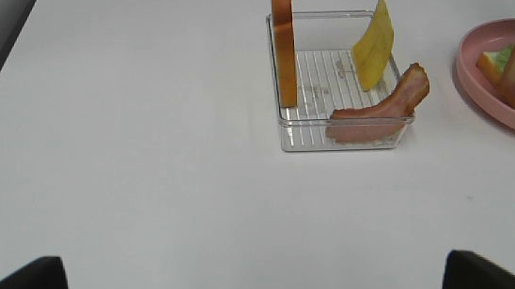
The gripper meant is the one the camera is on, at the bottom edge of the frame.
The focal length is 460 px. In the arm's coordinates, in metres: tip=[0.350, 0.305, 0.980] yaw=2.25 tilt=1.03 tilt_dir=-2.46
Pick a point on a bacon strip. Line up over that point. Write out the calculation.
Bacon strip: pixel (412, 88)
Spot straight below the gripper: below the image
Error right in the image ≈ 0.156 m
Error up in the image ≈ 0.287 m
Image right, in the arm's axes = (cos(yaw), sin(yaw)) = (cos(2.25), sin(2.25)) = (-0.628, 0.778)
Image up, in the arm's axes = (-sin(yaw), cos(yaw)) = (-0.778, -0.628)
Move = error right × image right + error up × image up = 0.156 × (-0.628, 0.778) + 0.287 × (-0.778, -0.628) = (-0.321, -0.059) m
New position = tip + move = (0.350, 0.305) + (-0.321, -0.059) = (0.029, 0.246) m
Length of the move = √((-0.321)² + (-0.059)²) = 0.326 m
Lined up already (within 0.02 m)? 0.326 ≥ 0.02, so no
